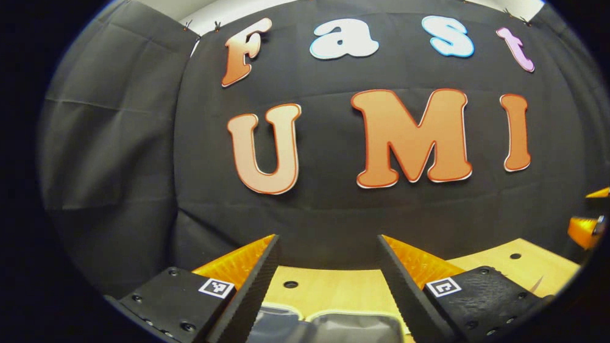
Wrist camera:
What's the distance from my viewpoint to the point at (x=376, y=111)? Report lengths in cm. 49.8 cm
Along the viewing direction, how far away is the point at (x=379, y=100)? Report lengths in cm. 48.9 cm
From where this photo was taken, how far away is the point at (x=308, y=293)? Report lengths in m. 0.535 m
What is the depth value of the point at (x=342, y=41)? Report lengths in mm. 489 mm
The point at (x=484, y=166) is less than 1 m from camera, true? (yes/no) Yes
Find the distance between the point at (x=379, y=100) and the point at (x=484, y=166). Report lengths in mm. 416 mm
